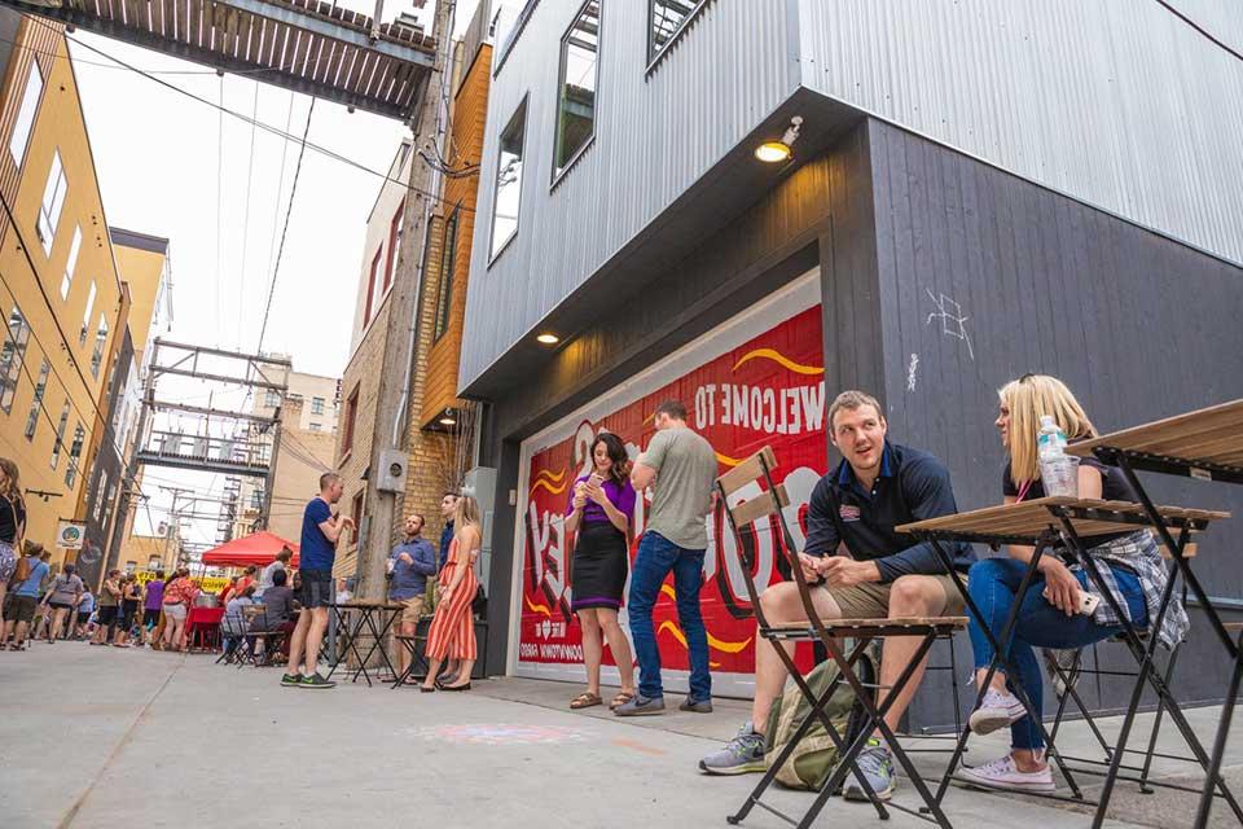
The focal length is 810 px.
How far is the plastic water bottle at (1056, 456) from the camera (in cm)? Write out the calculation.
Opposite edges: (1052, 415), (1056, 497)
Actual size ≈ 23.5 cm
Size in pixels = √((1056 − 1052)² + (497 − 415)²) = 82 px
Distance = focal length × actual size ÷ size in pixels = 810 × 23.5 ÷ 82 = 232.1 cm
